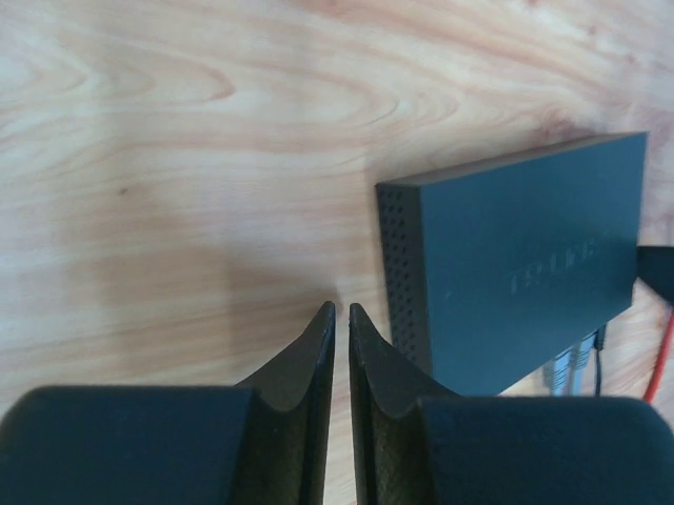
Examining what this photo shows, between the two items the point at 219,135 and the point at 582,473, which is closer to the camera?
the point at 582,473

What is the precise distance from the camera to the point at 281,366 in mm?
87

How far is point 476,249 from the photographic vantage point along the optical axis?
0.507 feet

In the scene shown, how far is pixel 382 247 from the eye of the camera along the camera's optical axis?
0.525 ft

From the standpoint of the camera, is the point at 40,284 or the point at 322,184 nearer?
the point at 40,284

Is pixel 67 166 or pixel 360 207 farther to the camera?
pixel 360 207

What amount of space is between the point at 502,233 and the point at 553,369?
0.356ft

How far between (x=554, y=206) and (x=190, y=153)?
148 millimetres

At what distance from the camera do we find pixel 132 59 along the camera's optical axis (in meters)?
0.106

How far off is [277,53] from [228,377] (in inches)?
4.16

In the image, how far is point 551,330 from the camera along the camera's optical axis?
7.63 inches

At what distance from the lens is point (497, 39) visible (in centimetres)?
17.5

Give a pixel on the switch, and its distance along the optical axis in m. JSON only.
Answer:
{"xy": [527, 263], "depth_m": 0.174}

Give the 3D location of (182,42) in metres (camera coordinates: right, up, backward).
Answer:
(-0.044, 0.058, -0.111)

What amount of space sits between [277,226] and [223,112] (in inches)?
1.53

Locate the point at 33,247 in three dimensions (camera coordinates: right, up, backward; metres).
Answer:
(-0.078, 0.002, -0.102)

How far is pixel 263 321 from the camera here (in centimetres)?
14.1

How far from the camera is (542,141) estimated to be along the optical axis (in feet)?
0.674
